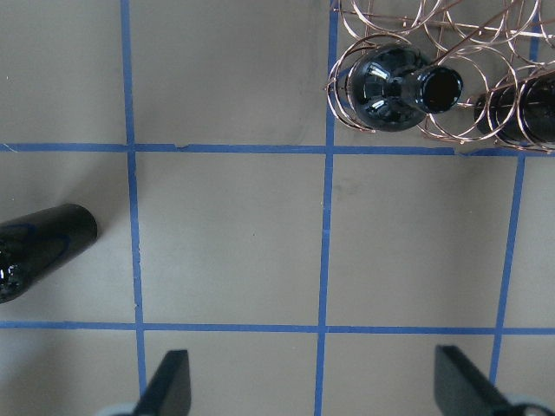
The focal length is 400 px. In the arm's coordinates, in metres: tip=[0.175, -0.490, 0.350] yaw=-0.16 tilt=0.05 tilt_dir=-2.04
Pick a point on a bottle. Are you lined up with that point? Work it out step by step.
Bottle: at (41, 240)
Going straight down, the gripper lands at: (293, 216)
Error right in the image ≈ -0.254 m
Error up in the image ≈ -0.002 m
Image right, in the arm's axes = (cos(yaw), sin(yaw)) = (cos(-0.16), sin(-0.16)) = (0.987, -0.159)
Image up, in the arm's axes = (-sin(yaw), cos(yaw)) = (0.159, 0.987)
Move = error right × image right + error up × image up = -0.254 × (0.987, -0.159) + (-0.002) × (0.159, 0.987) = (-0.251, 0.038) m
Target = tip + move = (0.175, -0.490) + (-0.251, 0.038) = (-0.076, -0.452) m
Length of the move = √((-0.251)² + 0.038²) = 0.254 m
Lined up (within 0.02 m)? 0.254 ≥ 0.02, so no
